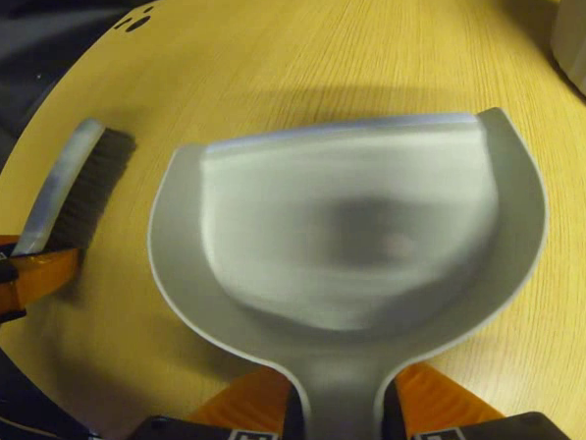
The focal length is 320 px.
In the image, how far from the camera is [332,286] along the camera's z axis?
15.7 centimetres

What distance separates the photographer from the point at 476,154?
15.1 centimetres

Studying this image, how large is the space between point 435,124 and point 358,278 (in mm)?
108

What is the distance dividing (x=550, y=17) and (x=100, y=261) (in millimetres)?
553

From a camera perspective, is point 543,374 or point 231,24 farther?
point 231,24

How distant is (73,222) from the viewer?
0.22m

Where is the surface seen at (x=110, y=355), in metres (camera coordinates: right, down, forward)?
(-0.146, 0.116, 0.192)

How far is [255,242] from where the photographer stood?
0.18m

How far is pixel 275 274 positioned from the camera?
0.17m

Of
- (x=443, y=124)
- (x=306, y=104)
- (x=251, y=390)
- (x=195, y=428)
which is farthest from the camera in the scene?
(x=306, y=104)

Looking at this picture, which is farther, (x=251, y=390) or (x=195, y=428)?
(x=251, y=390)

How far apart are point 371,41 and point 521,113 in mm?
148

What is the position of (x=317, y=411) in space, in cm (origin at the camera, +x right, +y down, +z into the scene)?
(0.6, 7.8, 9.4)

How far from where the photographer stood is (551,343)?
115 mm

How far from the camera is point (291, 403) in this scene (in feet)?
0.32

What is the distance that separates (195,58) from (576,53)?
36.6 centimetres

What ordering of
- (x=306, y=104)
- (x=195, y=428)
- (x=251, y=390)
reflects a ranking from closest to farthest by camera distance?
(x=195, y=428) → (x=251, y=390) → (x=306, y=104)

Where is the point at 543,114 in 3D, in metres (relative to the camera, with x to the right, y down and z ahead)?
(0.181, -0.090, 0.164)

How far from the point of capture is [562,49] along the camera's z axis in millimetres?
148

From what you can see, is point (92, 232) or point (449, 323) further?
point (92, 232)

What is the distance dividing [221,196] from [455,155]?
141mm

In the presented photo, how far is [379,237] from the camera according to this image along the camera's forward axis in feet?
0.52
